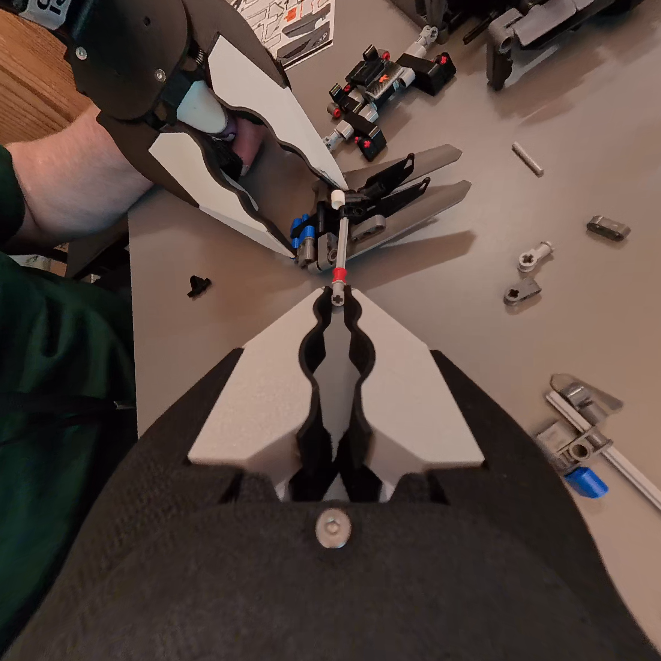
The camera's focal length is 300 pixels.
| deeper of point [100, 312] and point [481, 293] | Point [100, 312] |
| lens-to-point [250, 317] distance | 22.8 centimeters |
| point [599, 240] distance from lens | 13.5 centimeters |
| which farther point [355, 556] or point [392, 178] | Point [392, 178] |
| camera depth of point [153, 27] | 15.3 centimeters |
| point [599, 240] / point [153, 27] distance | 24.5 centimeters |
